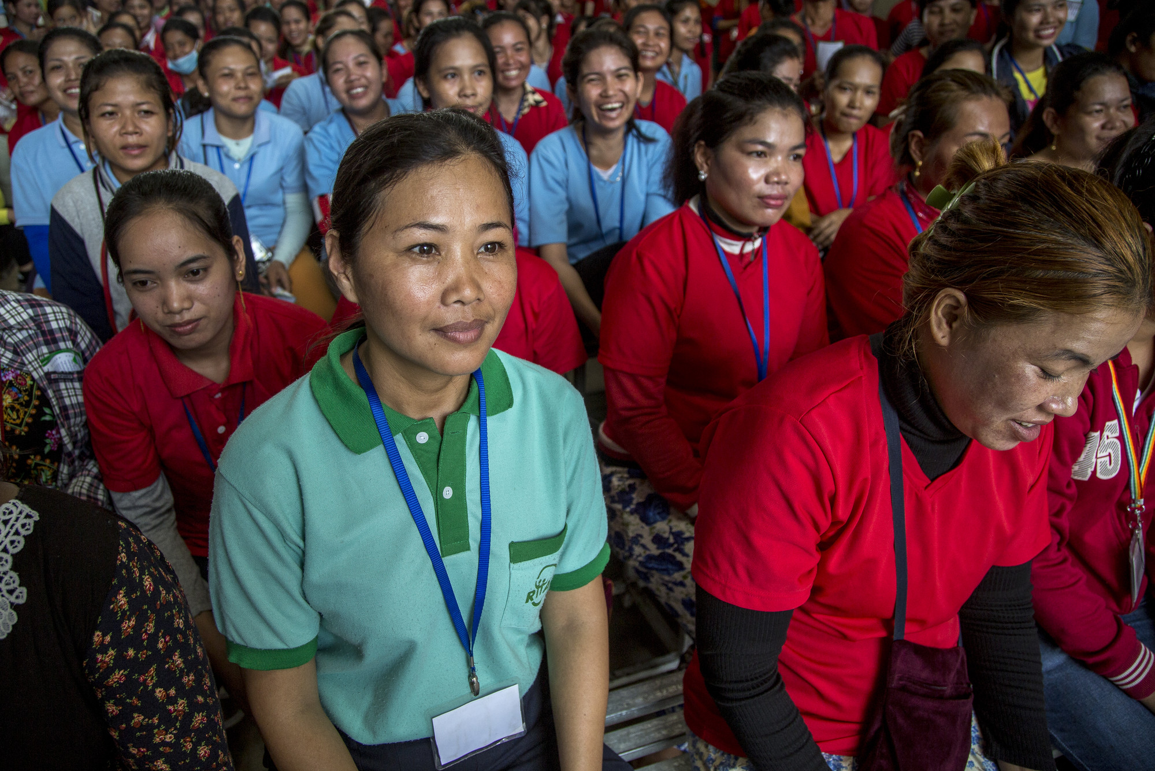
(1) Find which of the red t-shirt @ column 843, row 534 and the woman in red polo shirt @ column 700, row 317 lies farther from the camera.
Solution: The woman in red polo shirt.
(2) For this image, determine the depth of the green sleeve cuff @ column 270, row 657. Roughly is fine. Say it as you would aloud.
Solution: Nine hundred forty-seven millimetres.
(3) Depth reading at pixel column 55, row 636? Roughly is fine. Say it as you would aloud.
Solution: Eight hundred sixteen millimetres.
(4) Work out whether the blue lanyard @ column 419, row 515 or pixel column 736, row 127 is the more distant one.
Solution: Pixel column 736, row 127.
